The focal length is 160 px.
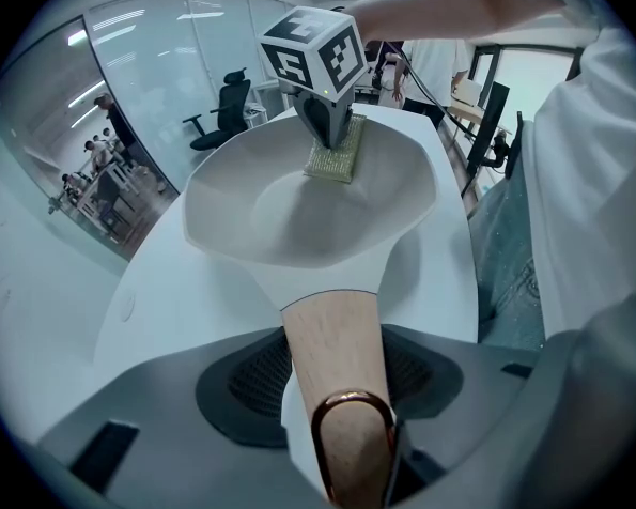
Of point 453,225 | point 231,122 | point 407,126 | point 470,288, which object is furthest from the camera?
point 231,122

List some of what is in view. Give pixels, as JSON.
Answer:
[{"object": "wooden handle", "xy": [327, 318]}]

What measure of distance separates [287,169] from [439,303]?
0.335 meters

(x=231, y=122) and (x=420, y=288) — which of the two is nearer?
(x=420, y=288)

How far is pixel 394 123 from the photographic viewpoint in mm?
408

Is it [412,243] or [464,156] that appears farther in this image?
[464,156]

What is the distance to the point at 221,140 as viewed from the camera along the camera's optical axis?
136.1 centimetres

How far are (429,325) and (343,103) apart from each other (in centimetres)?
28.4

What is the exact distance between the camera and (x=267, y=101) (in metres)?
2.016

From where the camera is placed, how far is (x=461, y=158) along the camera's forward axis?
4.949 ft

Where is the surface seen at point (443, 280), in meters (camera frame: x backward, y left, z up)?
(-0.176, -0.162, -0.036)

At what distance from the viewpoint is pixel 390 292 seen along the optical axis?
0.180 m

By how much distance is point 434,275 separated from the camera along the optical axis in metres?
0.181

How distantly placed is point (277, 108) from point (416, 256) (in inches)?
137.87

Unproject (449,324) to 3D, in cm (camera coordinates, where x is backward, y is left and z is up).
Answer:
(-15.1, -15.6, -8.6)

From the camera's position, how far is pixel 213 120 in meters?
1.495

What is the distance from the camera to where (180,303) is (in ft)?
0.654

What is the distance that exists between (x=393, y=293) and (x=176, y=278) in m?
0.325
